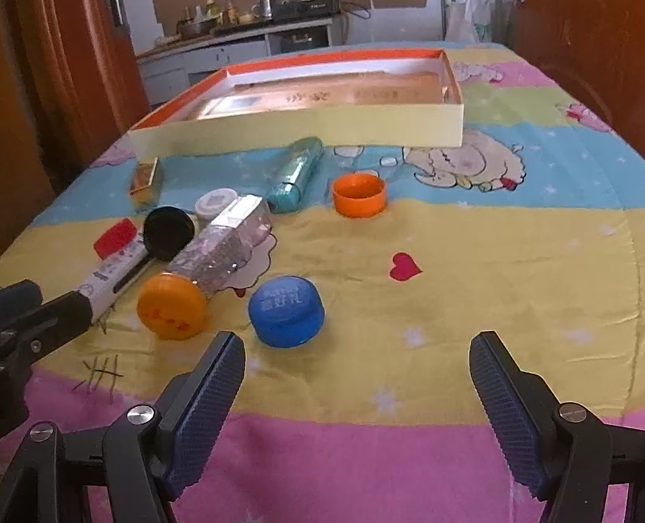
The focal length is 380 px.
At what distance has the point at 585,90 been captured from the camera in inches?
24.99

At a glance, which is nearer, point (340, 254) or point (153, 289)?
point (153, 289)

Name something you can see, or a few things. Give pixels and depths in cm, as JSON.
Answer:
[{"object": "blue cap", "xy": [285, 311], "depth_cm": 14.4}]

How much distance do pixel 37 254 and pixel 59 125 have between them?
0.730ft

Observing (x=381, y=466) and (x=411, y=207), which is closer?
(x=381, y=466)

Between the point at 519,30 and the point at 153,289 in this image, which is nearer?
the point at 153,289

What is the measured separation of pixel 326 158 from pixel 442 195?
0.306ft

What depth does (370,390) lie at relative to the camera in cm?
12.5

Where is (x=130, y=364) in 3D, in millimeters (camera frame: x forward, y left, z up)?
(148, 86, -47)

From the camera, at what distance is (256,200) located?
0.672 feet

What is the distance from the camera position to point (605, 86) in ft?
1.798

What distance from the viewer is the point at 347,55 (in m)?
0.430

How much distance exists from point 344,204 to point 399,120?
0.319 ft

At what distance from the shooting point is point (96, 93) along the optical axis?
0.377 meters

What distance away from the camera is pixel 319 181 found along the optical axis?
0.788 feet

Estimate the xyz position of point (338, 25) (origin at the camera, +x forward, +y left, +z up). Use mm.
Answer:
(1696, -57, 1229)

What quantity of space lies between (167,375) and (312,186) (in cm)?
14.5

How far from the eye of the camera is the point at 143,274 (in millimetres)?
195
